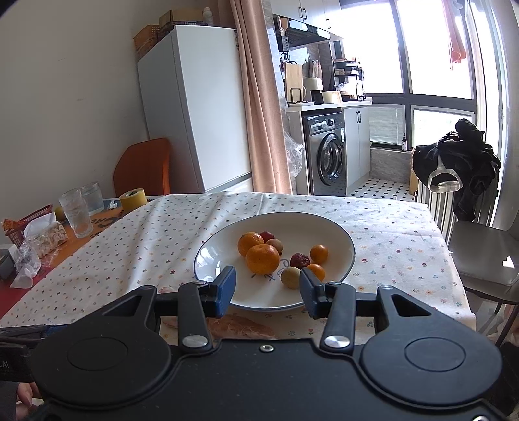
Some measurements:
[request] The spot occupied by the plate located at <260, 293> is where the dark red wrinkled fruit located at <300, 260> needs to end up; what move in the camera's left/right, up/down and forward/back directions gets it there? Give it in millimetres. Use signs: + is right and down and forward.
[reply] (-50, 39, -12)
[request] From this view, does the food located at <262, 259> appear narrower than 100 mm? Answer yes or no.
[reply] Yes.
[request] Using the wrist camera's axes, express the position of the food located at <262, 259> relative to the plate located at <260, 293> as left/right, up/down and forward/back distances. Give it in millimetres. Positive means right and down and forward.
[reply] (2, -41, 13)
